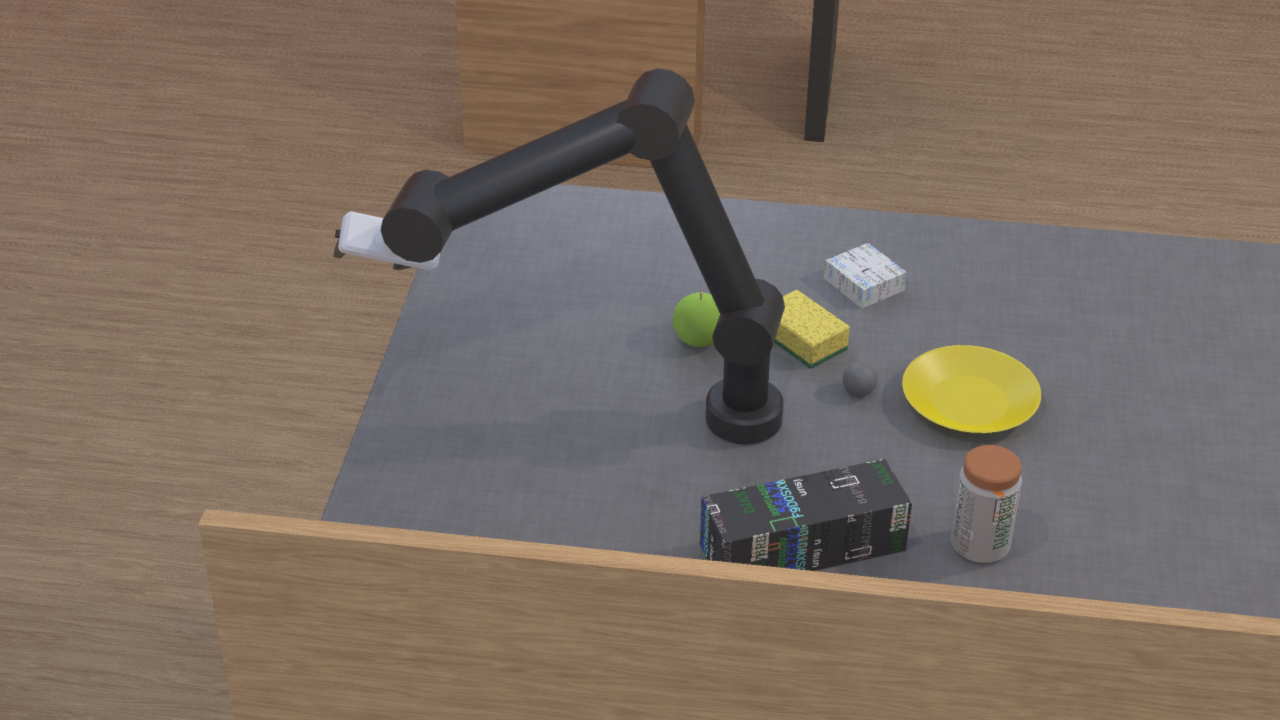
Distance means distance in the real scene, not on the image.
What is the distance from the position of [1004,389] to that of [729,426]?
0.333m

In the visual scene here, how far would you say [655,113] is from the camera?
194.1 cm

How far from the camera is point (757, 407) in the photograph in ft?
7.102

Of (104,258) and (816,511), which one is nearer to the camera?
(816,511)

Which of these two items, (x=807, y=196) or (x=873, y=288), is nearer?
(x=873, y=288)

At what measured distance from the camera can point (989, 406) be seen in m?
2.223

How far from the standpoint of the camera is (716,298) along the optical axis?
2082 mm

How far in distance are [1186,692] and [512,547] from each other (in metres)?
0.588

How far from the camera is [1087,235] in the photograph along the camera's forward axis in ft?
8.187

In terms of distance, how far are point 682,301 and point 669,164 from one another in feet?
1.086

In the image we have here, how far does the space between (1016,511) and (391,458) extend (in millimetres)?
676

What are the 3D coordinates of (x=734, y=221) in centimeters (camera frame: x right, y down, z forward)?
(12.1, -17.8, 251.4)

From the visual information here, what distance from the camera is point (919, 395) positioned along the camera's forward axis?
2.225 meters

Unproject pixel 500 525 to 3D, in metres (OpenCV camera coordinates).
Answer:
(-0.147, 0.175, 2.070)

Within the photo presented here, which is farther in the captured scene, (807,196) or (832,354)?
(807,196)

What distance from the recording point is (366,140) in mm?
4236

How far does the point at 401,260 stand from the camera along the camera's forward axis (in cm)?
209.2
